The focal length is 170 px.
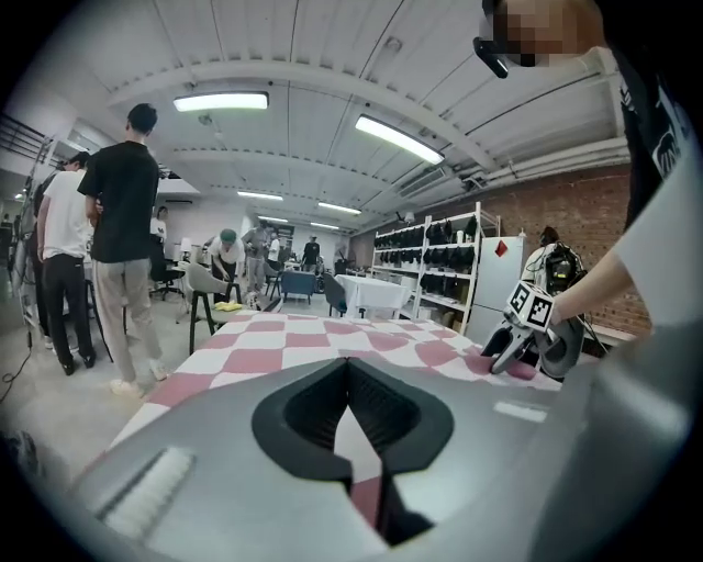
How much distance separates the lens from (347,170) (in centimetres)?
310.0

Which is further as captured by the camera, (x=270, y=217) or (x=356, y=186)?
(x=270, y=217)

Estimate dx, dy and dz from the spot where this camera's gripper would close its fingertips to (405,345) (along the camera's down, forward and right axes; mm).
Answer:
(113, 261, 137)

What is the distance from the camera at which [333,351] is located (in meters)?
0.31

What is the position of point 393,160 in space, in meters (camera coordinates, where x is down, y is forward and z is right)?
(-2.119, 2.585, 0.870)

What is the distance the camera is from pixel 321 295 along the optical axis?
458.0cm

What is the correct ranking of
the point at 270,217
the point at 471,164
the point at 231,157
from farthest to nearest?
the point at 270,217, the point at 231,157, the point at 471,164

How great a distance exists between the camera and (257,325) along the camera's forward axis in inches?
14.99

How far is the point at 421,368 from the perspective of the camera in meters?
0.27

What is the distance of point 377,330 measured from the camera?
45.8cm

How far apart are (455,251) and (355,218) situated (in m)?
3.67

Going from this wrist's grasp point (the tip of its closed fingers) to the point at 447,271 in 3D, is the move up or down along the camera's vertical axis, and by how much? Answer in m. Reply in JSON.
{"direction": "up", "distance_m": 0.137}

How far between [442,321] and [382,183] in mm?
3093

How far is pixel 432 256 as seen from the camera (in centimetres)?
253.8

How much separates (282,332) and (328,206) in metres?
4.64

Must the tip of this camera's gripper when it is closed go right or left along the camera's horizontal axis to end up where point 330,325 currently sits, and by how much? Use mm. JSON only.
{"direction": "left", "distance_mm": 54}

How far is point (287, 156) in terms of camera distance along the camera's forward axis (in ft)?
8.95

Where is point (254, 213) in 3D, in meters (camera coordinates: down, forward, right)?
(-2.091, 4.843, -3.016)

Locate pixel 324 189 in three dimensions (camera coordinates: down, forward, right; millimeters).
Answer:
(-2375, 4146, -579)

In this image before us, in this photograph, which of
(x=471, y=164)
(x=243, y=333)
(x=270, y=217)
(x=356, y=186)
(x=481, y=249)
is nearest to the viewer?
(x=243, y=333)

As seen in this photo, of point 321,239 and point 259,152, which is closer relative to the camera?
point 259,152

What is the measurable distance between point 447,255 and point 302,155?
10.320 ft

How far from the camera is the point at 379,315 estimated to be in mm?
3242

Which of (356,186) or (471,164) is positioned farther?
(356,186)

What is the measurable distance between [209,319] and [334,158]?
325.5cm

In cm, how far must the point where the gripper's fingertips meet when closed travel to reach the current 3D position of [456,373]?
27.3

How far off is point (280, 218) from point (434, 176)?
4375 mm
